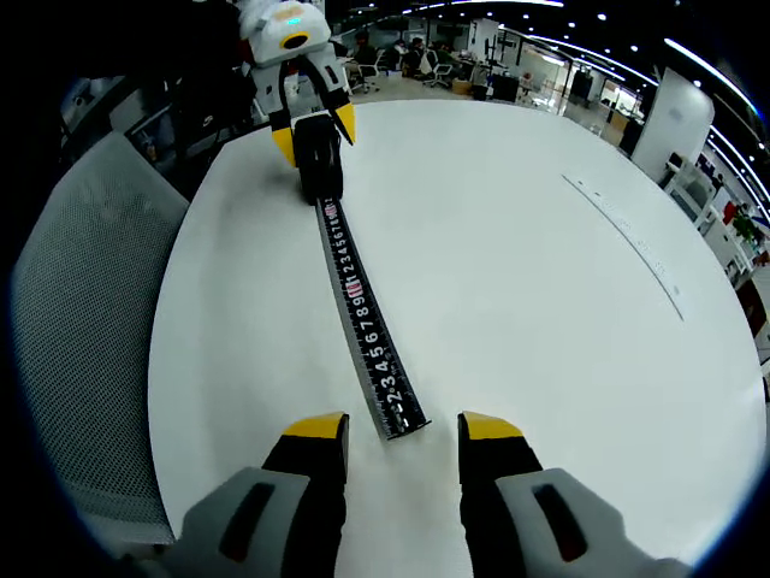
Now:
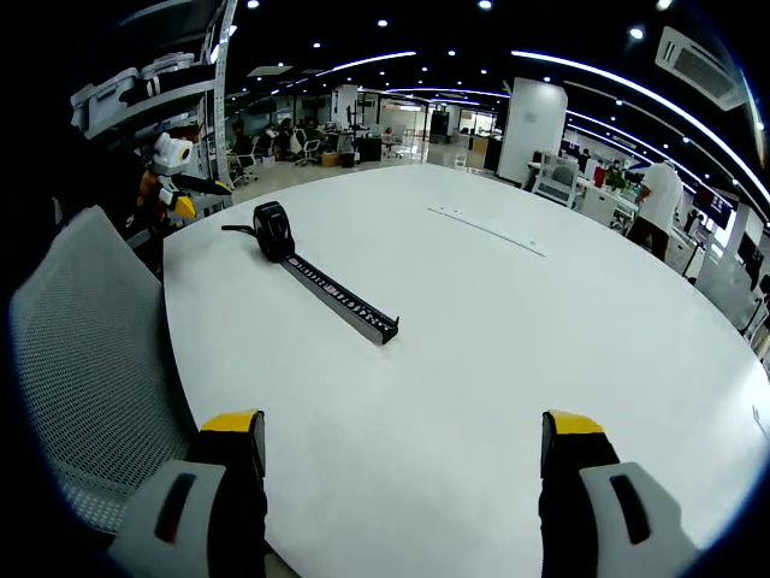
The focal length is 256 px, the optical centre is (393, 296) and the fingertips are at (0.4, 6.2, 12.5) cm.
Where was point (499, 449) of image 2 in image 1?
out of view
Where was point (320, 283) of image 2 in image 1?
[342, 255]
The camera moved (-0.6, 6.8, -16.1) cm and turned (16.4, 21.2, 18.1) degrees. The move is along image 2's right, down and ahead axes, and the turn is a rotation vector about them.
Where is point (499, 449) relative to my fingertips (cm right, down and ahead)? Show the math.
In image 1: out of view, so can't triangulate
Depth: about 17.8 cm
Right of the camera: about 9.1 cm
Down from the camera: about 13.2 cm
Offset = (right, down, depth) - fingertips = (9.1, 13.2, 17.8) - (0.4, 6.2, 12.5) = (8.7, 7.0, 5.3) cm
If I closed now, would that point be between the fingertips? no
